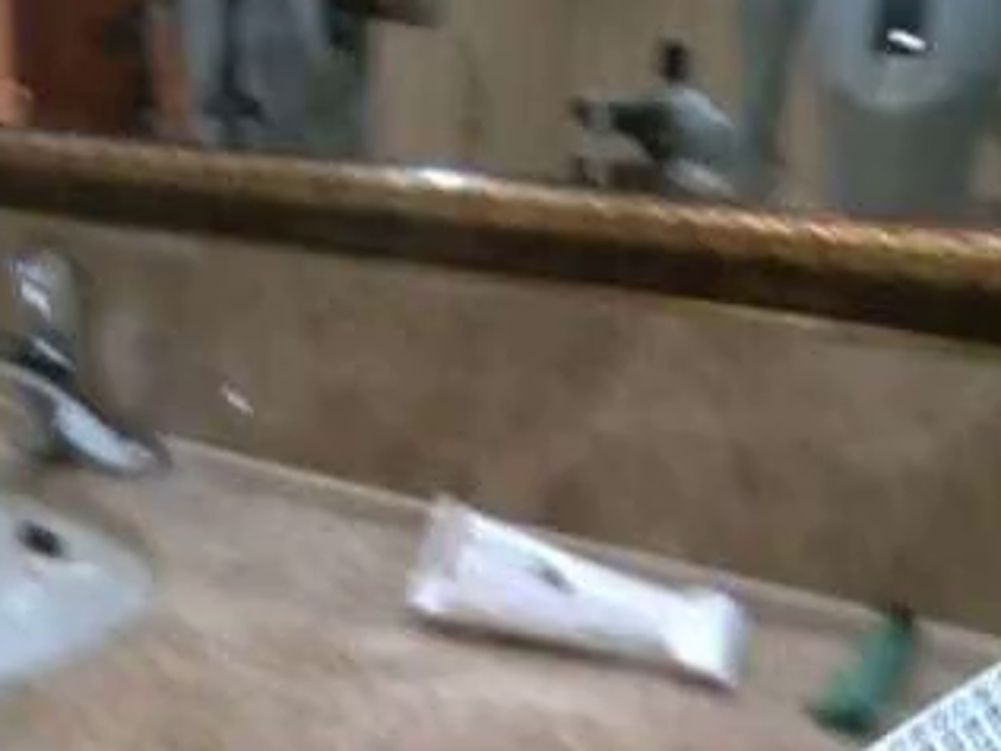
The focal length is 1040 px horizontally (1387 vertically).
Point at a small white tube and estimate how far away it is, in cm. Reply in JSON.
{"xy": [492, 578], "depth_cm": 55.3}
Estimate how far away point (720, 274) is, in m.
0.636
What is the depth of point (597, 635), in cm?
54.4
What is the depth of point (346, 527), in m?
0.693
